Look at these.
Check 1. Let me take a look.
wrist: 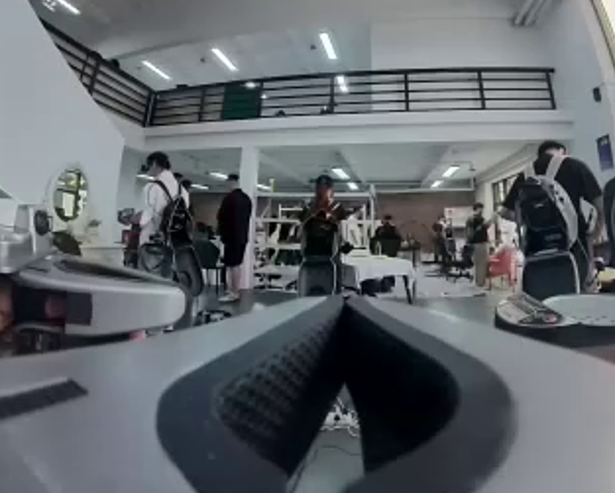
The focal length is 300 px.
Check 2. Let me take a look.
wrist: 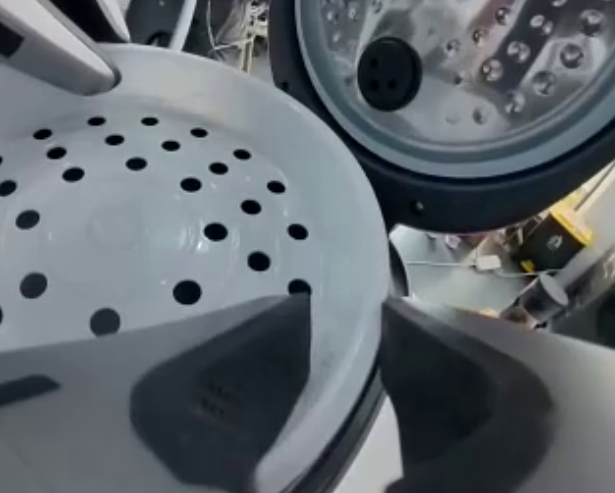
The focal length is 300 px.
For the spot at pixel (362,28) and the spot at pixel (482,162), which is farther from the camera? Of the spot at pixel (362,28) and the spot at pixel (482,162), the camera is farther from the spot at pixel (362,28).
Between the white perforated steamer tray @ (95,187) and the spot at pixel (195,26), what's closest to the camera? In the comparison between the white perforated steamer tray @ (95,187) and the spot at pixel (195,26), the closer to the camera is the white perforated steamer tray @ (95,187).
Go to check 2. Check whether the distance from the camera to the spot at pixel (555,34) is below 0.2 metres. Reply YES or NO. YES.
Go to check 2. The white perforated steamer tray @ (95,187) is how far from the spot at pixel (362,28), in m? In the real scene, the spot at pixel (362,28) and the white perforated steamer tray @ (95,187) are separated by 0.18 metres, point to point.
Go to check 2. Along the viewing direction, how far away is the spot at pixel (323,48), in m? Along the camera's viewing axis, the spot at pixel (323,48) is 0.17 metres out.
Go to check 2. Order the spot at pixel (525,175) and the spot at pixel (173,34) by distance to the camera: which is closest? Looking at the spot at pixel (525,175) and the spot at pixel (173,34), what sits nearer the lens is the spot at pixel (525,175).
